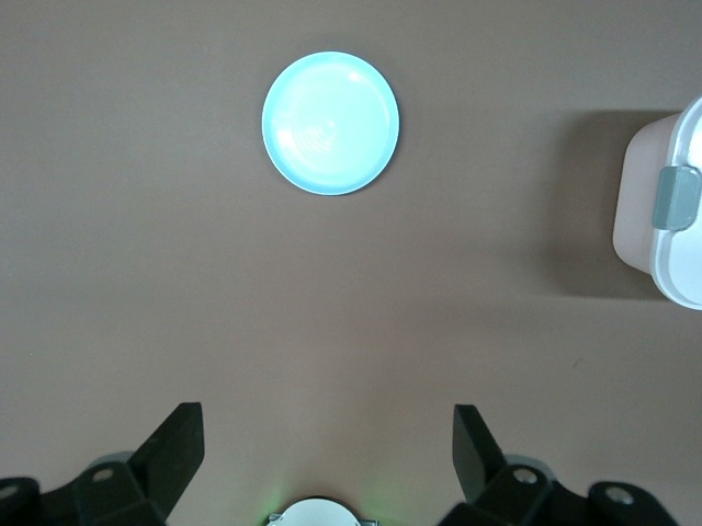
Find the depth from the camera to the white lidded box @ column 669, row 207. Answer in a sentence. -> The camera sees the white lidded box @ column 669, row 207 at a depth of 43.4 cm.
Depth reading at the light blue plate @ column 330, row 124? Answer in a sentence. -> The camera is separated from the light blue plate @ column 330, row 124 by 58.3 cm.
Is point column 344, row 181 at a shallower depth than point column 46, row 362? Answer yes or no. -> Yes.
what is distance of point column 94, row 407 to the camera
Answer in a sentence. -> Seen from the camera, point column 94, row 407 lies at a depth of 70.1 cm.
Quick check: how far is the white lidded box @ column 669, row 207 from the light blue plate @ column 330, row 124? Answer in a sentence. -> The Euclidean distance from the white lidded box @ column 669, row 207 to the light blue plate @ column 330, row 124 measures 41.0 cm.
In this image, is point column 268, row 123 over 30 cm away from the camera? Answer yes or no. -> Yes.
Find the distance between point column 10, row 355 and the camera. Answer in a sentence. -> Point column 10, row 355 has a depth from the camera of 69.1 cm.
